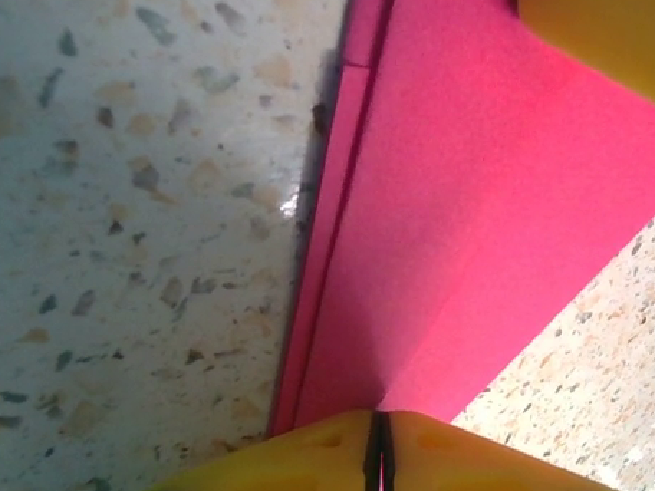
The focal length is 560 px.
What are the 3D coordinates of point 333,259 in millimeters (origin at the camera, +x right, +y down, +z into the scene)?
(1, 2, 74)

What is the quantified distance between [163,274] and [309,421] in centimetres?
3.5

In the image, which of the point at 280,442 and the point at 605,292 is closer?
the point at 280,442

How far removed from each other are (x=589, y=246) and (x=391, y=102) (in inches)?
2.35

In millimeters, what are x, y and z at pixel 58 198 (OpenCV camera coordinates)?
(-25, -4, 55)

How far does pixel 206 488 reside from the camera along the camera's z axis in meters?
0.067

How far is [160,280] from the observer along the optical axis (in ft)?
0.209

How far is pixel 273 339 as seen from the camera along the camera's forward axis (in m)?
0.076

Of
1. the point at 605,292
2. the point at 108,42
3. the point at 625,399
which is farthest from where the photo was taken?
the point at 625,399

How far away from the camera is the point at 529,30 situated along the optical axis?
0.072 m

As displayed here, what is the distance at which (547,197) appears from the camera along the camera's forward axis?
0.091 meters

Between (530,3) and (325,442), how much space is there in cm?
6.3

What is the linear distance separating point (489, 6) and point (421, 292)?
0.136 feet

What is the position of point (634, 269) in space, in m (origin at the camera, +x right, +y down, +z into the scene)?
(0.068, 0.005, 0.119)

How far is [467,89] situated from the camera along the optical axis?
0.072 metres

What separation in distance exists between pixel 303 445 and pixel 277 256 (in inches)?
1.04

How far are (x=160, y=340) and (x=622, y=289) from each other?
0.100 metres

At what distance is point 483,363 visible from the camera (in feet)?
0.340

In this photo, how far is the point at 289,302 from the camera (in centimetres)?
7.4

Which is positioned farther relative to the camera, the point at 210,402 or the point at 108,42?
the point at 210,402

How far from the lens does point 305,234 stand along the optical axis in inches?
2.79

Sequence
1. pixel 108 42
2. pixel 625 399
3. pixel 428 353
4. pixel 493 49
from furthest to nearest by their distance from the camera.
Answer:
pixel 625 399
pixel 428 353
pixel 493 49
pixel 108 42
